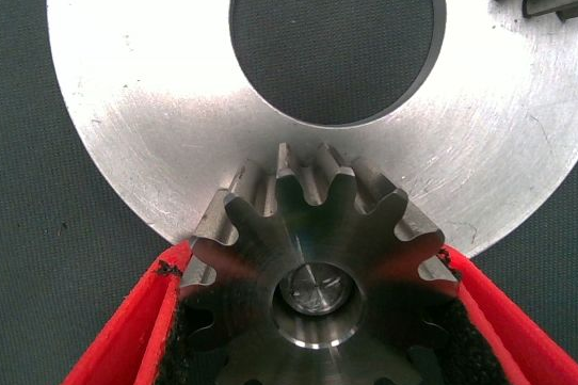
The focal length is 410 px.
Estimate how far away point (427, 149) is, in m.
0.10
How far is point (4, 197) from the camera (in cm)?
11.0
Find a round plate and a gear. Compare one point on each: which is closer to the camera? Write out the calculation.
Round plate: pixel (482, 140), depth ≈ 9.9 cm
Gear: pixel (316, 270), depth ≈ 7.7 cm
Compare the depths: 7.7 < 9.9
Closer to the camera: gear
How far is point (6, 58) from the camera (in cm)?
10.4
